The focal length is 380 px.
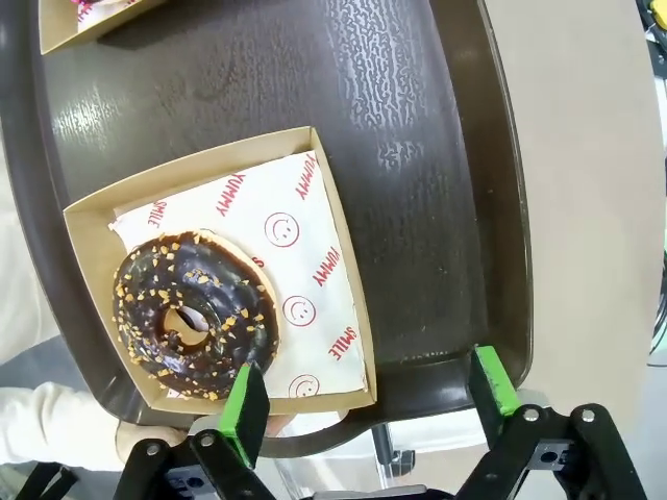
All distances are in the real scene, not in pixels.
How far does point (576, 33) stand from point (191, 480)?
48.2cm

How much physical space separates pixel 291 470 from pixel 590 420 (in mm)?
561

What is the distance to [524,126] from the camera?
344mm

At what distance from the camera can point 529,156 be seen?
0.352m

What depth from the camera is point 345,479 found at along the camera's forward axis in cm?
52.6

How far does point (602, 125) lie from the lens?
0.327 metres

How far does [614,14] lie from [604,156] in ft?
0.588

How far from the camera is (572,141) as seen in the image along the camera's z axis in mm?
339

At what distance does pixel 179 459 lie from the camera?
8.7 centimetres

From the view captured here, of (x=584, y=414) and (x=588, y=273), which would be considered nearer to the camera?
(x=584, y=414)

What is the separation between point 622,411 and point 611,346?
0.495 feet

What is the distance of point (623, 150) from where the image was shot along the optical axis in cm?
33.0

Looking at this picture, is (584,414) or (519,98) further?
(519,98)

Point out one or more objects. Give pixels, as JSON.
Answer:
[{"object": "tray", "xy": [418, 156]}, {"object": "chocolate donut", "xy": [194, 315]}]

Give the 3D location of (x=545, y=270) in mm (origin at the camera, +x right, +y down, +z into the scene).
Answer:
(245, 18, 386)

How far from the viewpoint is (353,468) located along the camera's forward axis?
500mm

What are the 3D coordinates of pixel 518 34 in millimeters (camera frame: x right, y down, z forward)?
(195, -230, 314)

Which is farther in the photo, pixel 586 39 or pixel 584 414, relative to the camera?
pixel 586 39
